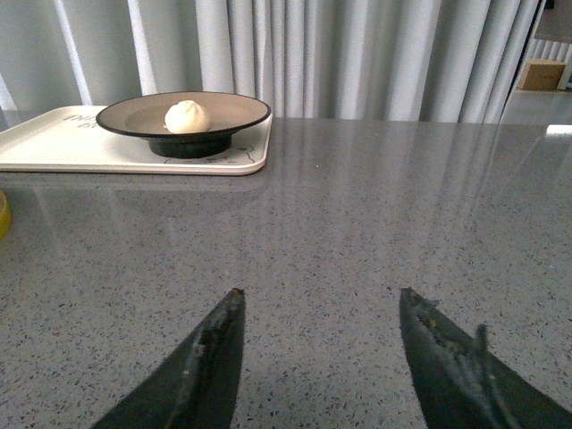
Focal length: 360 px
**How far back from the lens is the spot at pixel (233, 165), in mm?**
443 millimetres.

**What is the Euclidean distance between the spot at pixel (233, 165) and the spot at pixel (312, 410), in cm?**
32.1 centimetres.

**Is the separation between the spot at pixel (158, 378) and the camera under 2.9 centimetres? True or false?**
False.

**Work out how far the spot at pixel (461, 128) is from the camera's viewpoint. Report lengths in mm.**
630 millimetres.

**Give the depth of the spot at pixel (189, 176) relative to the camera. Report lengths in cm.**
42.3 centimetres.

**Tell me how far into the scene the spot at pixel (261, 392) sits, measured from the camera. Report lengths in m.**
0.185 metres.

